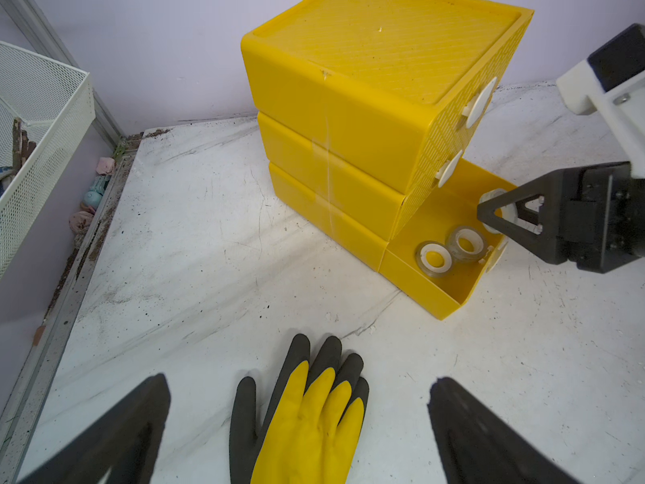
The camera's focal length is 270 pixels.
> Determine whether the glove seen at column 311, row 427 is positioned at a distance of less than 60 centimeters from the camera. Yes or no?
Yes.
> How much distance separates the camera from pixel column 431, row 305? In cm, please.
Approx. 33.3 centimeters.
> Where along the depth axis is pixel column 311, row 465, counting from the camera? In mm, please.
Approx. 260 millimeters.
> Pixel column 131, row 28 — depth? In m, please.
Approx. 0.427 meters.
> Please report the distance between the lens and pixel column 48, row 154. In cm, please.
Approx. 27.0 centimeters.
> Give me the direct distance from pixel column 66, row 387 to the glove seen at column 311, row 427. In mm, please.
Approx. 302 millimeters.
